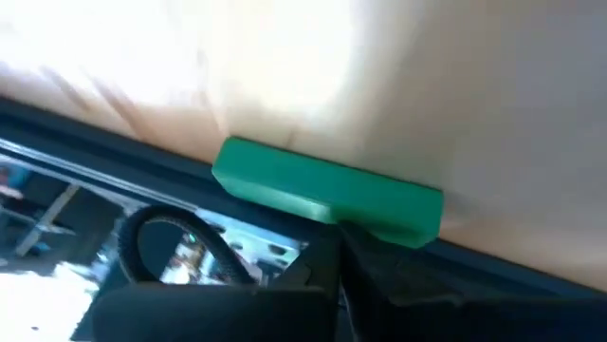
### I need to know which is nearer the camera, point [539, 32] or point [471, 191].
Point [539, 32], by the look of it.

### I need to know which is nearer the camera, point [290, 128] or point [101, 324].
Point [101, 324], by the look of it.

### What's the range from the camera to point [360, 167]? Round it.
Its depth is about 9 centimeters.

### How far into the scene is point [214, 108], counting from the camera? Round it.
The depth is 9 centimeters.

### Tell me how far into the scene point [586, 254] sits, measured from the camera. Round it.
Its depth is about 10 centimeters.

